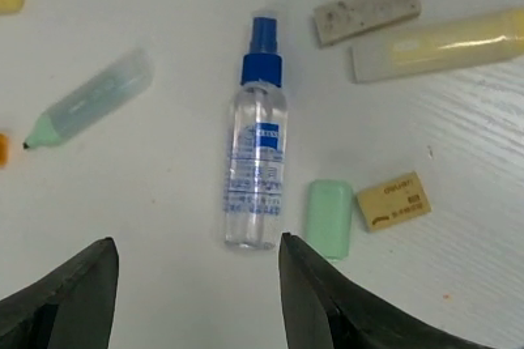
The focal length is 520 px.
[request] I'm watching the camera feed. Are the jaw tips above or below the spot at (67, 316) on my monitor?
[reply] Above
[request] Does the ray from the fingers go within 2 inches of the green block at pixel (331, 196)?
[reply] Nope
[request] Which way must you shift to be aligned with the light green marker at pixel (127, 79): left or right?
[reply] Left
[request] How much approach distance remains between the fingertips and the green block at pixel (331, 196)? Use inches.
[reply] 3.4 inches
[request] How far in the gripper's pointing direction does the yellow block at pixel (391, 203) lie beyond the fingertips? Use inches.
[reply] 3.1 inches
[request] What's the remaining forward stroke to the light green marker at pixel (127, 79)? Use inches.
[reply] 6.9 inches
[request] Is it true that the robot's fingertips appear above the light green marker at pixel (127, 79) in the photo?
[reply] Nope
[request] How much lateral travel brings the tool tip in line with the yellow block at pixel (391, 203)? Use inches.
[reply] 3.8 inches right
